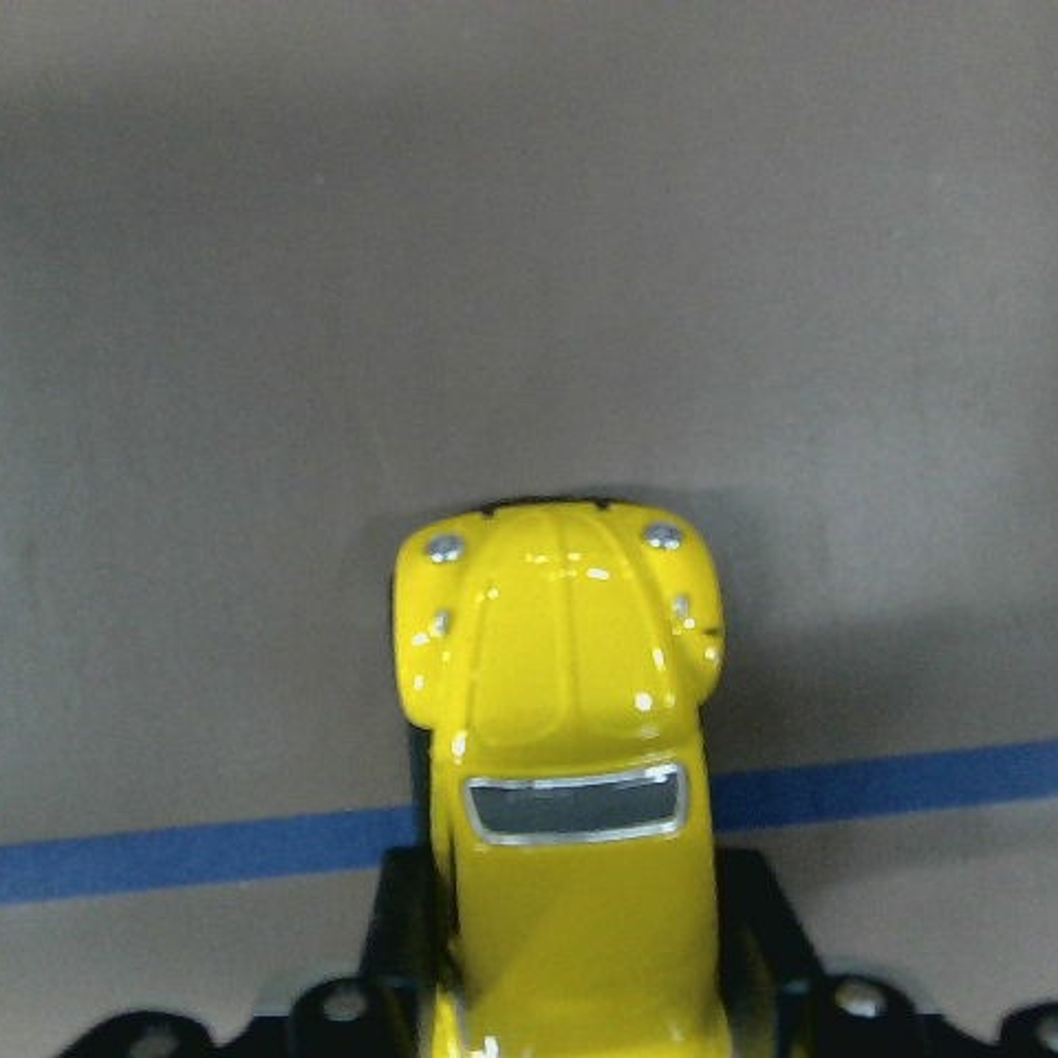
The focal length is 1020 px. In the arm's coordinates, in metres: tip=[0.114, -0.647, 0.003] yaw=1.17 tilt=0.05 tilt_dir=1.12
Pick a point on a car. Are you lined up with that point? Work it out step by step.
Car: at (556, 622)
Spot straight below the gripper: (585, 899)
Gap right in the picture ≈ -0.006 m
Gap up in the picture ≈ 0.047 m
Picture right, in the arm's axes = (cos(yaw), sin(yaw)) = (cos(1.17), sin(1.17)) = (0.390, 0.921)
Picture up, in the arm's axes = (-sin(yaw), cos(yaw)) = (-0.921, 0.390)
Move = gap right · picture right + gap up · picture up = -0.006 · (0.390, 0.921) + 0.047 · (-0.921, 0.390) = (-0.046, 0.013) m
Target = tip + move = (0.114, -0.647) + (-0.046, 0.013) = (0.068, -0.634) m
Length of the move = √((-0.046)² + 0.013²) = 0.048 m
Lined up (within 0.02 m)? 0.048 ≥ 0.02, so no
